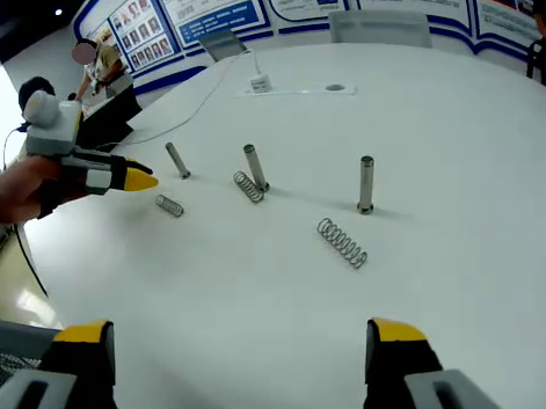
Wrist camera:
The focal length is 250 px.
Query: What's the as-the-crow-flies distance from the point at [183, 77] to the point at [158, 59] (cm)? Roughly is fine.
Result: roughly 49 centimetres
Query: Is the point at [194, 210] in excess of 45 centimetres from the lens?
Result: No
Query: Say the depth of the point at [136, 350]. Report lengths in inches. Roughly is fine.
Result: Maybe 6 inches.
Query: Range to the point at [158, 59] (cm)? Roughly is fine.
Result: That's 256 centimetres.
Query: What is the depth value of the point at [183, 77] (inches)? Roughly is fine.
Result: 105 inches.
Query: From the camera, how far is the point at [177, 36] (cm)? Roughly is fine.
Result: The camera is 221 centimetres from the point at [177, 36].
